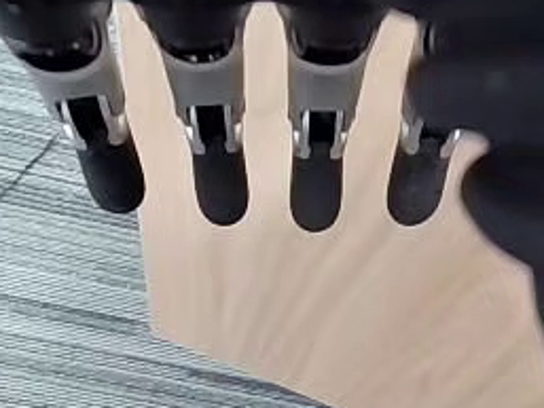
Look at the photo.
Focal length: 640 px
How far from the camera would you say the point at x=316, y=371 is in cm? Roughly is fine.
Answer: 50cm
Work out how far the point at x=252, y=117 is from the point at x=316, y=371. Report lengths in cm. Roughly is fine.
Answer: 26cm
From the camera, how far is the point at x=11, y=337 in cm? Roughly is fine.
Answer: 61cm
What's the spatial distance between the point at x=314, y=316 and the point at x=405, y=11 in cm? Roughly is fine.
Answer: 38cm
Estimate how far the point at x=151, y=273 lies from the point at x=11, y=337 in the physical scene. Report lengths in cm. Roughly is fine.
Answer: 22cm
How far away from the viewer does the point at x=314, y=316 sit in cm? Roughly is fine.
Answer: 43cm
